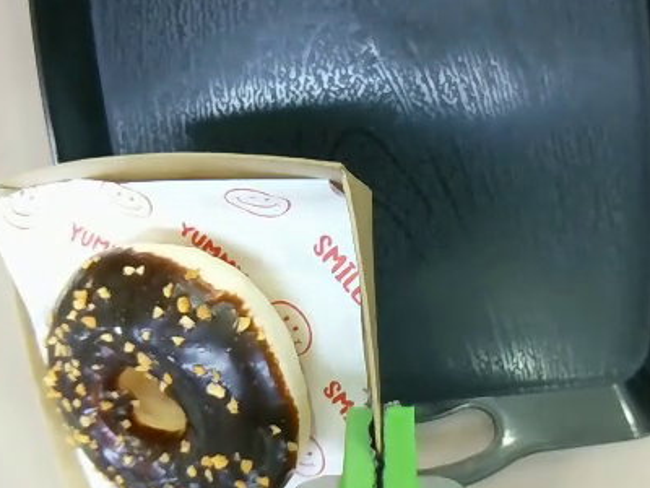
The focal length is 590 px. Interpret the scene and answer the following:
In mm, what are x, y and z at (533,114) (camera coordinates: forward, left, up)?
(238, -88, 56)

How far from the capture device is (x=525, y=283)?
26.1 cm

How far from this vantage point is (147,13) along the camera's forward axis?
0.25 metres

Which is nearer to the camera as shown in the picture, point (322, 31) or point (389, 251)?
point (322, 31)

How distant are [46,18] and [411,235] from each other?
0.639 feet

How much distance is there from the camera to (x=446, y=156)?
249 mm

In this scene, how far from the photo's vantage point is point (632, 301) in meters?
0.26

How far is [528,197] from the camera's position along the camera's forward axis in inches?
9.78

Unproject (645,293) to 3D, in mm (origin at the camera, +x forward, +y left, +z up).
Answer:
(253, -153, -22)

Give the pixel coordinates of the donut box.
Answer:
(329, 252)

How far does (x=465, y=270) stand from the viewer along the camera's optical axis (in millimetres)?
263

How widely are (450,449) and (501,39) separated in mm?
197

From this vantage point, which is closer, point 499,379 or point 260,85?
point 260,85

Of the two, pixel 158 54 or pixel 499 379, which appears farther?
pixel 499 379

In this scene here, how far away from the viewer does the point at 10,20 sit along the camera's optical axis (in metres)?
0.26

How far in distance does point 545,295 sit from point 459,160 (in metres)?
0.08

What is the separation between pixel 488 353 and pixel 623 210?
0.09 m

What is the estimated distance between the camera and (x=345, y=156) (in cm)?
25.5
